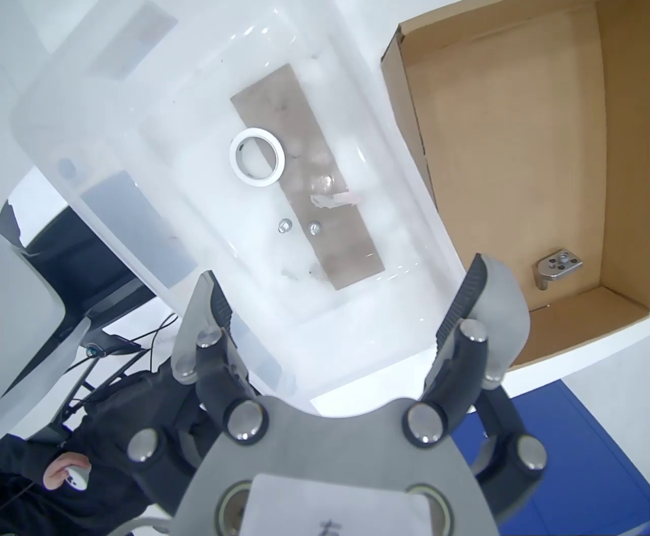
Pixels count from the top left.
Operator: Please report the distance between the lens and the spot at 520,312.
Robot: 86 millimeters
Operator: Identify whichever of the spot at 350,300 and the spot at 411,419 lies farther from the camera.
Robot: The spot at 350,300
Operator: The spot at 495,458 and the spot at 111,379: which of them is farther from the lens?
Robot: The spot at 111,379
Operator: Seen from the camera, which is farther off, the spot at 222,428 or the spot at 239,324?
Robot: The spot at 239,324
